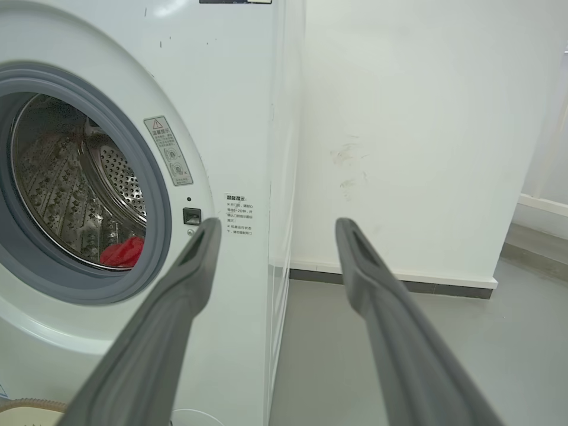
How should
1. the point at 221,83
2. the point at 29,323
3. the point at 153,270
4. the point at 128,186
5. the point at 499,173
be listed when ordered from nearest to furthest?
the point at 221,83 → the point at 153,270 → the point at 29,323 → the point at 128,186 → the point at 499,173

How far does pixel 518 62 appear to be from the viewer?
0.761 metres

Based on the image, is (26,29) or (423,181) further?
(423,181)

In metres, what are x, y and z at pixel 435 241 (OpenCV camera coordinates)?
(0.494, 0.092, 0.968)

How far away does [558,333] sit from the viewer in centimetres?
87.4

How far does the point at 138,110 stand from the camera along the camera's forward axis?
32.1 cm

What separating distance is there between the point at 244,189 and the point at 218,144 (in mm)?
55

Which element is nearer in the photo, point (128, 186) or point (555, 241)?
point (128, 186)

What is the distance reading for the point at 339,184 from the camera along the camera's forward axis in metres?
0.953

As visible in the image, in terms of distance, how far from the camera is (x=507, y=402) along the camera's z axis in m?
0.667

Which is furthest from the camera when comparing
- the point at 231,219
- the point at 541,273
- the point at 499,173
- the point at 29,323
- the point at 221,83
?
the point at 541,273

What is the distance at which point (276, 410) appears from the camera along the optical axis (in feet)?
2.085

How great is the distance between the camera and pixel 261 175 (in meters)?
0.314

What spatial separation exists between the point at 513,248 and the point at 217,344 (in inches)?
55.26

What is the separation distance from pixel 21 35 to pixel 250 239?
1.147ft

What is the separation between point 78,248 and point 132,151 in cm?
45.4

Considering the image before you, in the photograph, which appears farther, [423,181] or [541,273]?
[541,273]

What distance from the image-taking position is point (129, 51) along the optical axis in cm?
28.2

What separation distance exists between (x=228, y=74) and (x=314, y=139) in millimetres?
659

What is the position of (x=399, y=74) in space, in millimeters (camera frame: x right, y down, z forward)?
(320, -387, 814)

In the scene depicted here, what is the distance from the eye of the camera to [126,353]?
62 mm

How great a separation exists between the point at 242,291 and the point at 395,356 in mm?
324

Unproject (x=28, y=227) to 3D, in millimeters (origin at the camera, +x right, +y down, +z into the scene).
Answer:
(-457, 26, 494)
